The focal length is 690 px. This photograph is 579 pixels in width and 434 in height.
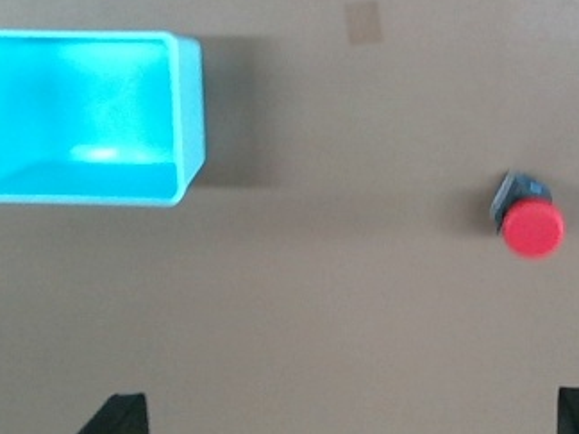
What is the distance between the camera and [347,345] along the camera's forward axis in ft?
1.79

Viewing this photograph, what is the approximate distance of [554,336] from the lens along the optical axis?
51.6 centimetres

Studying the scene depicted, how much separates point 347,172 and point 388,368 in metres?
0.16

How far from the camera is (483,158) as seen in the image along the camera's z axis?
0.48 meters

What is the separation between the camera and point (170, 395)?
0.58 m

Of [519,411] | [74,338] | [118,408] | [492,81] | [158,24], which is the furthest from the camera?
[74,338]

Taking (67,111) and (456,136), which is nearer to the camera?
(456,136)

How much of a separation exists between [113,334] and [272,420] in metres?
0.14

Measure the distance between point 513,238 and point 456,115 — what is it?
0.10 metres

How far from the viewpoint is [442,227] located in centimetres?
50.6

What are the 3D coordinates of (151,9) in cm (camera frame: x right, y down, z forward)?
(-9.6, -14.7, 49.6)

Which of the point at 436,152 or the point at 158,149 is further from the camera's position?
the point at 158,149

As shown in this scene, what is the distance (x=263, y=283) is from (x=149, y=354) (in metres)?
0.11

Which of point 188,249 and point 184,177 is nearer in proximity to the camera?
point 184,177

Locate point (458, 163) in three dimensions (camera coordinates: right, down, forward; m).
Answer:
(0.122, -0.039, 0.490)

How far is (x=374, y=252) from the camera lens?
0.52 m

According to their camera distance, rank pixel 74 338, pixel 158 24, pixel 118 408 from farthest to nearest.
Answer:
pixel 74 338
pixel 158 24
pixel 118 408

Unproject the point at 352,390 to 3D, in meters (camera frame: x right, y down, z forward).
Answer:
(0.052, 0.135, 0.557)

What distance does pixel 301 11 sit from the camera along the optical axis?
477 millimetres

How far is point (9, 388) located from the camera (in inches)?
23.86

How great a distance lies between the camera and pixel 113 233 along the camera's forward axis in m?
0.55

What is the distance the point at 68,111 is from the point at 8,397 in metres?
0.24

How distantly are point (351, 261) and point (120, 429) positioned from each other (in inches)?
15.23
